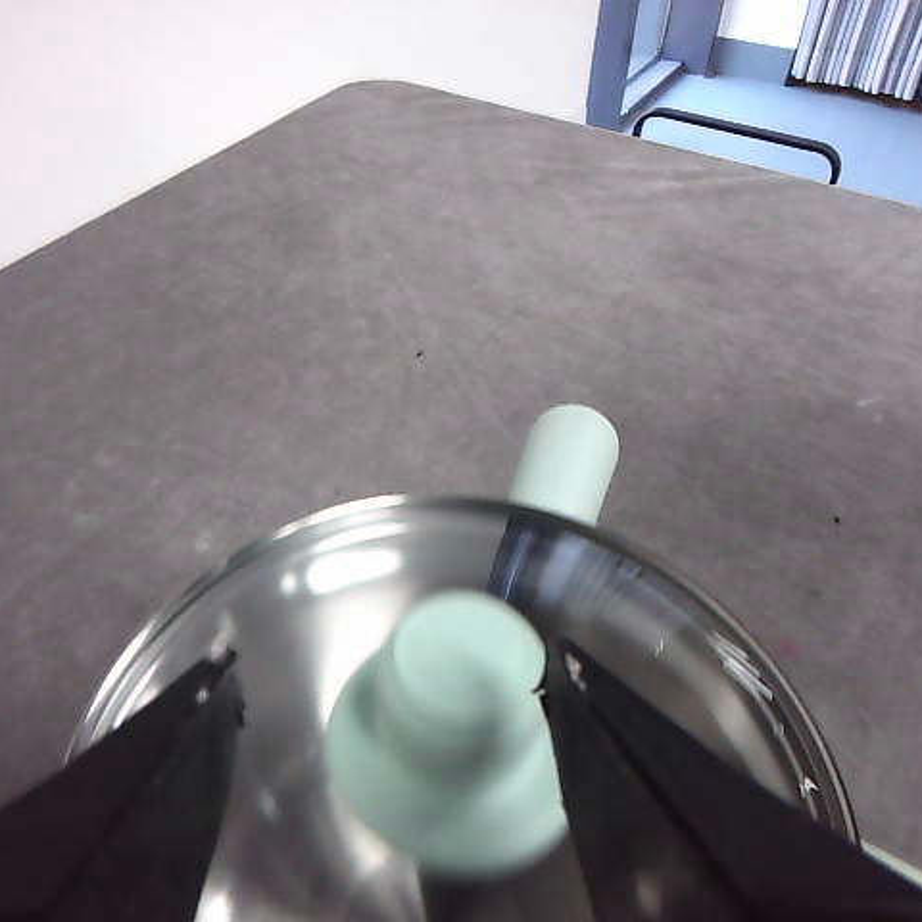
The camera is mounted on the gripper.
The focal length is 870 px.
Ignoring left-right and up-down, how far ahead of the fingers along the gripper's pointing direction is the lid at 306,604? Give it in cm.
9
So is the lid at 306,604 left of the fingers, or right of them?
left
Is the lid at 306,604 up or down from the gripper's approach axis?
down
